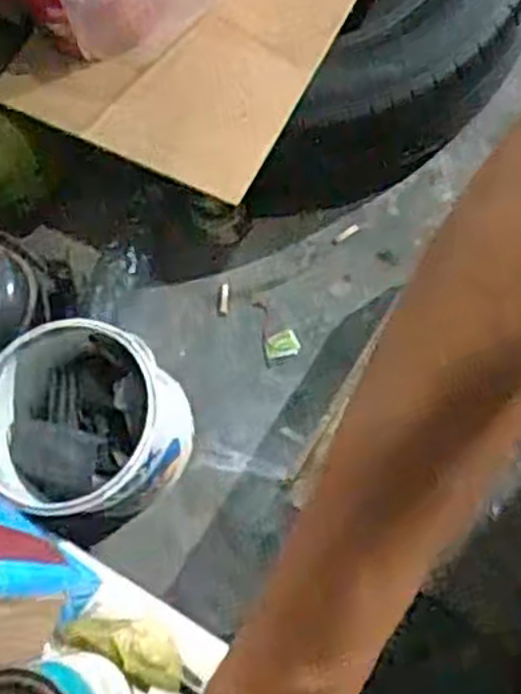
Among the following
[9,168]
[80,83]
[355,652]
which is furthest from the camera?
[9,168]

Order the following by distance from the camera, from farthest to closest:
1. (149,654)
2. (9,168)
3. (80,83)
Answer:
(9,168) → (80,83) → (149,654)

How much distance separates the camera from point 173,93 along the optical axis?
858mm

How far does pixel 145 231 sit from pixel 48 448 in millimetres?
275

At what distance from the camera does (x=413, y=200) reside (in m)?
1.051

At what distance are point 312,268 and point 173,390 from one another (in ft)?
0.738

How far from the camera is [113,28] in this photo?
0.835m

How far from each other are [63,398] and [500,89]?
66.1 centimetres

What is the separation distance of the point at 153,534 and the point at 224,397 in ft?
0.569

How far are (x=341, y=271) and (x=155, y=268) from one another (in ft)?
0.767

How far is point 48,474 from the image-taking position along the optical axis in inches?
36.64

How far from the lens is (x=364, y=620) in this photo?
29.1 centimetres

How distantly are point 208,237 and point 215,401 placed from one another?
20.2 cm

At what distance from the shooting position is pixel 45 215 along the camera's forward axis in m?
1.036

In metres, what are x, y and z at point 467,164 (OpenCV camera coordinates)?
(0.277, -0.244, 1.055)

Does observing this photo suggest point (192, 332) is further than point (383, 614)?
Yes

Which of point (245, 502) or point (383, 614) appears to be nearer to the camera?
point (383, 614)

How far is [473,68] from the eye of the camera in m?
0.906

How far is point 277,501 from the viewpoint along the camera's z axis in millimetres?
979

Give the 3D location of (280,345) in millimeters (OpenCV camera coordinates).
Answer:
(26, -5, 1027)

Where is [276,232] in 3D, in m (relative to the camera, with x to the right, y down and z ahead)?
(0.021, -0.148, 1.043)

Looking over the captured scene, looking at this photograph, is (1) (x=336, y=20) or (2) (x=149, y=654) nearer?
(2) (x=149, y=654)

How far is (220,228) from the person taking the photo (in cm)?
103.6
